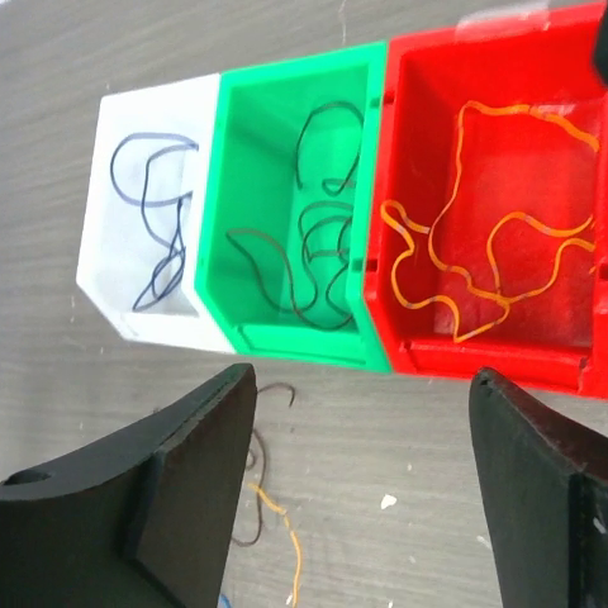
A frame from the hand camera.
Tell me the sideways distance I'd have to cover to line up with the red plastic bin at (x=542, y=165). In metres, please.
Probably 0.11 m to the right.
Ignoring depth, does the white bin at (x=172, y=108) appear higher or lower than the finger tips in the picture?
The white bin at (x=172, y=108) is higher in the picture.
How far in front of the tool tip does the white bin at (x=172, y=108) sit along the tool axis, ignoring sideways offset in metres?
Around 0.28 m to go.
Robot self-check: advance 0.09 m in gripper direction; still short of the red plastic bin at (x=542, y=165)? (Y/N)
Y.
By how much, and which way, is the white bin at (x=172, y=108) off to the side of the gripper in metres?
About 0.14 m to the left.
